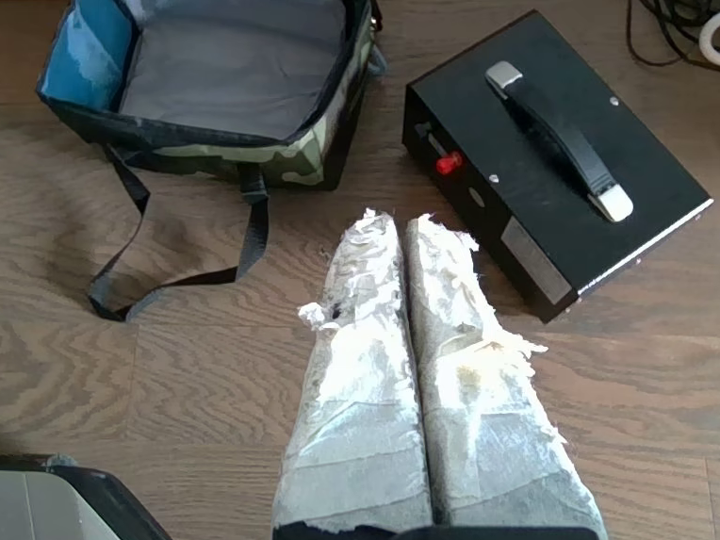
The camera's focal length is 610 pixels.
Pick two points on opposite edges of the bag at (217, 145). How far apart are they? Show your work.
Real size ≈ 30.6 cm
Edge pixels: (56, 113), (341, 170)
Size in pixels = sqrt((341 - 56)^2 + (170 - 113)^2) = 291 px
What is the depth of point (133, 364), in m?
0.692
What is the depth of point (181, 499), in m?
0.647
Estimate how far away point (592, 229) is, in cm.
55.8
